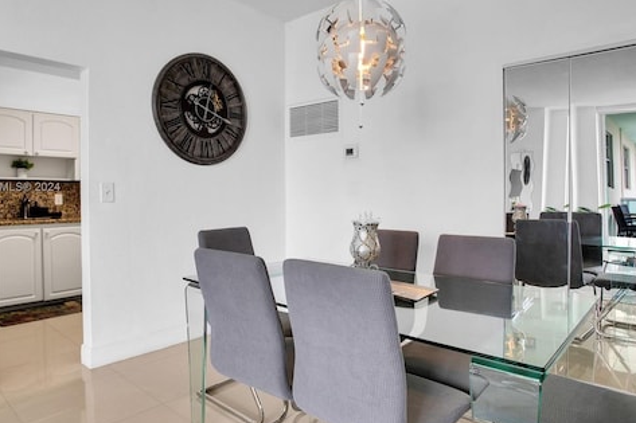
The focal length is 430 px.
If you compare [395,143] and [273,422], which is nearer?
[273,422]

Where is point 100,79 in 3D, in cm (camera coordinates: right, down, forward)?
(-151, -91, 294)

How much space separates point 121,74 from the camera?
3.05m

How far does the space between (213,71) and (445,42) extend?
1.90m

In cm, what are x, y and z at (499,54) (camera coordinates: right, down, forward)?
(122, -106, 285)

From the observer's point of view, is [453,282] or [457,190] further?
[457,190]

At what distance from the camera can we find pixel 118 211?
3.10 meters

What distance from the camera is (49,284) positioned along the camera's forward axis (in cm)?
443

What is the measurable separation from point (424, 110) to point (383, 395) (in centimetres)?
239

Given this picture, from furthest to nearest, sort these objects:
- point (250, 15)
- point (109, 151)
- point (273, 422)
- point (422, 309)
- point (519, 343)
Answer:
point (250, 15), point (109, 151), point (273, 422), point (422, 309), point (519, 343)

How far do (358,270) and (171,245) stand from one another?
249 centimetres

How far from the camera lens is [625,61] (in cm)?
243

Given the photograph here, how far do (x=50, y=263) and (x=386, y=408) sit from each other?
4280 mm

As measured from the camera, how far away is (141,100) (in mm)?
3160

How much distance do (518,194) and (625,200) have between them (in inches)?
23.0

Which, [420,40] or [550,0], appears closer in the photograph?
[550,0]

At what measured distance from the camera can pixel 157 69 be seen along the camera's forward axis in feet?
10.6

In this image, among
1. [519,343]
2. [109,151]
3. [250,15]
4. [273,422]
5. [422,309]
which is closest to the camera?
[519,343]

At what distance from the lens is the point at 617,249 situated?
101 inches

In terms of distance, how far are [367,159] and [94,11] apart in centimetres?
227

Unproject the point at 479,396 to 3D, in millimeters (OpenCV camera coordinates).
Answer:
(502, 575, 1377)

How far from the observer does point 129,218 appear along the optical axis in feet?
10.4

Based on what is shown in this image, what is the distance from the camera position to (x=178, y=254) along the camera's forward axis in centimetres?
346
